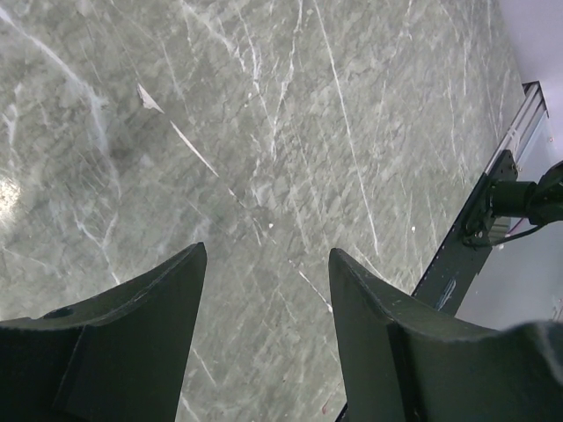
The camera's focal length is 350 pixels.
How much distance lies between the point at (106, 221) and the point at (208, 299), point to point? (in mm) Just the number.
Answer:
115
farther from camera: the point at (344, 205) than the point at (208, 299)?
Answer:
yes
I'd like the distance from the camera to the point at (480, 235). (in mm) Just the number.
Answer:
587
